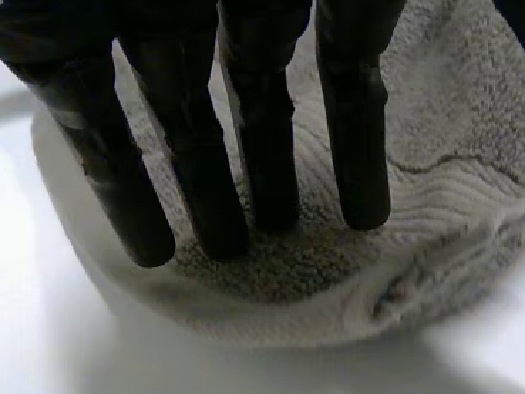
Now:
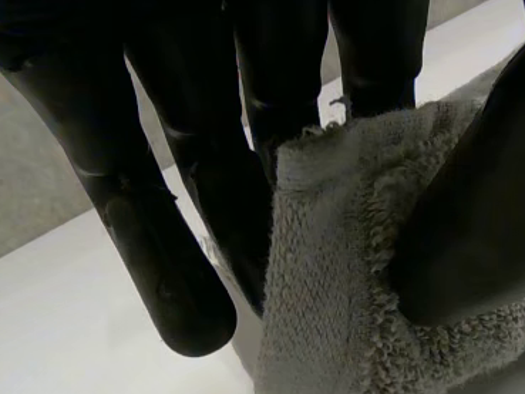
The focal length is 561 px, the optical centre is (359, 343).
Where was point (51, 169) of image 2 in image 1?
out of view
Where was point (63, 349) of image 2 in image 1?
out of view
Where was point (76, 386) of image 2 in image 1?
out of view
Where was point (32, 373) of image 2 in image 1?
out of view
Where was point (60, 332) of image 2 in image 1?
out of view
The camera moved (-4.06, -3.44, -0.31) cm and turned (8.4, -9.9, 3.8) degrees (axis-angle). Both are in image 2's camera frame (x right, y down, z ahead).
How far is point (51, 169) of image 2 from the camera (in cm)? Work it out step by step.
Same point in image 1: out of view, so can't triangulate
Depth by eye ≈ 61.9 cm
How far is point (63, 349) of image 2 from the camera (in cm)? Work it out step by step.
Same point in image 1: out of view, so can't triangulate
Depth by eye ≈ 37.7 cm
